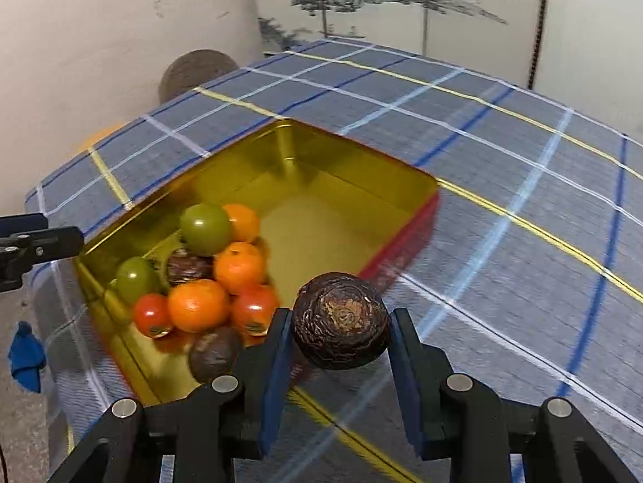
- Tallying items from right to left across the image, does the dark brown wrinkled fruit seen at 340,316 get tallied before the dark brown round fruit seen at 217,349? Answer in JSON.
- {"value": "yes"}
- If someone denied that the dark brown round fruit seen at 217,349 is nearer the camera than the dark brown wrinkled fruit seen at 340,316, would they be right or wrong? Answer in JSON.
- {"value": "right"}
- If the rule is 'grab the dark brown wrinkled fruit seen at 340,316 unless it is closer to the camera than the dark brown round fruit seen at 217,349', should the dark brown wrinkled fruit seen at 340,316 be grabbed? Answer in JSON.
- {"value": "no"}
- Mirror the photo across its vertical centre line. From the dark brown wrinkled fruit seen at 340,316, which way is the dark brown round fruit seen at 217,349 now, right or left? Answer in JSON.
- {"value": "right"}
